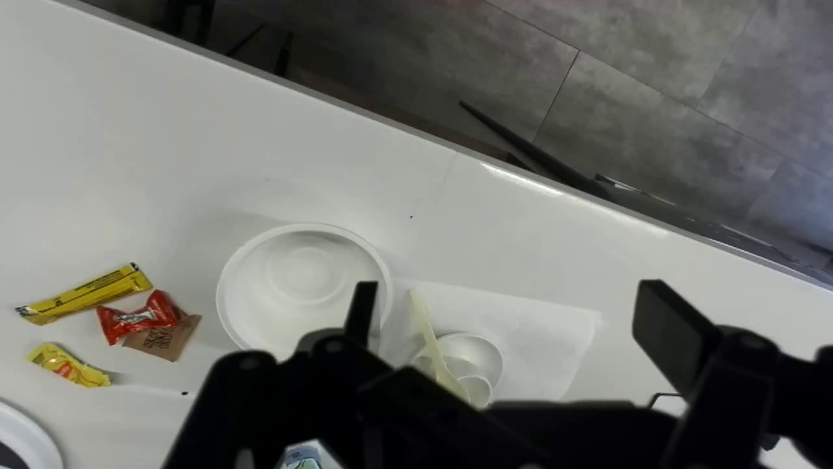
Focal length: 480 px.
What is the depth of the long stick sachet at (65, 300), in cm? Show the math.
Real size ≈ 11.1 cm
Endpoints: (22, 316), (144, 274)
Size in the image = √((144 − 22)² + (316 − 274)²) = 129 px
Depth = focal length × real size / size in the image = 480 × 11.1 / 129 = 41.3 cm
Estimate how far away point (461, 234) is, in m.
0.49
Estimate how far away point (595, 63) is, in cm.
132.6
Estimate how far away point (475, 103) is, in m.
1.32
